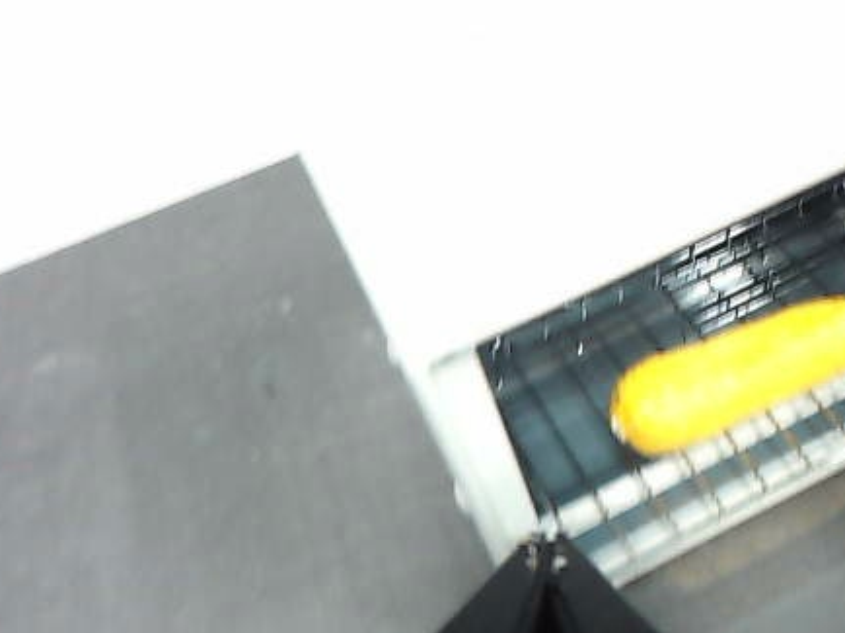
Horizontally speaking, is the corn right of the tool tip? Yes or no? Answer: yes
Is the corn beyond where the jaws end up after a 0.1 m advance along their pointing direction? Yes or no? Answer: yes
